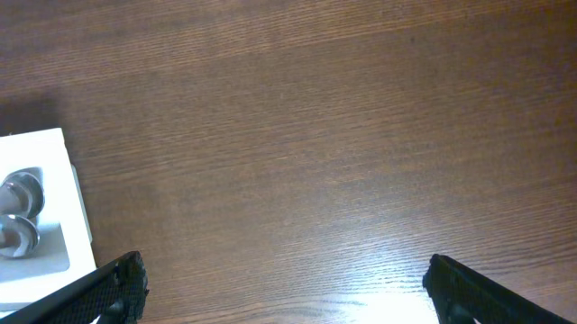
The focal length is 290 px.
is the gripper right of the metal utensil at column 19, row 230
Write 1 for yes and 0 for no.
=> 1
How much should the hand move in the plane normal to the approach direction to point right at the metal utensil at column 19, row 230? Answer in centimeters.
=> left 22.9, then down 8.6
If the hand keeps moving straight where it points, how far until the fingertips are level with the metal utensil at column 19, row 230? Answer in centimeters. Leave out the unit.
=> 12.7
